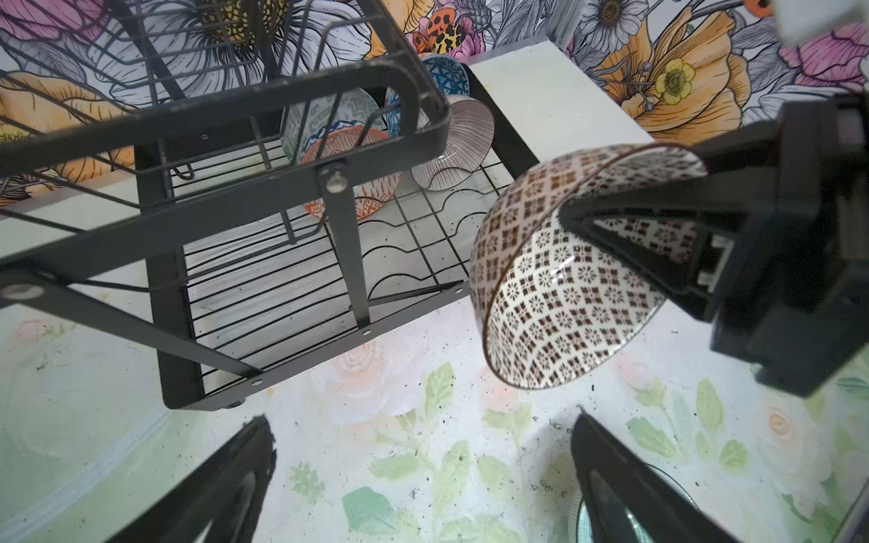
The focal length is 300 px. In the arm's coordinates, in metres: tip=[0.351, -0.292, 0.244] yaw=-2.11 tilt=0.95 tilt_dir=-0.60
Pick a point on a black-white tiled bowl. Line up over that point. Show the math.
Black-white tiled bowl: pixel (564, 290)
Going straight down, the gripper lands at: (399, 435)
Gap right in the image ≈ 0.090 m
Gap up in the image ≈ 0.071 m
Image right, in the arm's axes = (cos(yaw), sin(yaw)) = (cos(-2.11), sin(-2.11)) = (-0.513, -0.858)
Image up, in the arm's axes = (-sin(yaw), cos(yaw)) = (0.858, -0.513)
Move = gap right × image right + gap up × image up = 0.090 × (-0.513, -0.858) + 0.071 × (0.858, -0.513) = (0.015, -0.114) m
New position = tip + move = (0.351, -0.292) + (0.015, -0.114) = (0.366, -0.406) m
Length of the move = √(0.015² + (-0.114)²) = 0.115 m
Lined up before the move (within 0.02 m)? 0.115 ≥ 0.02, so no
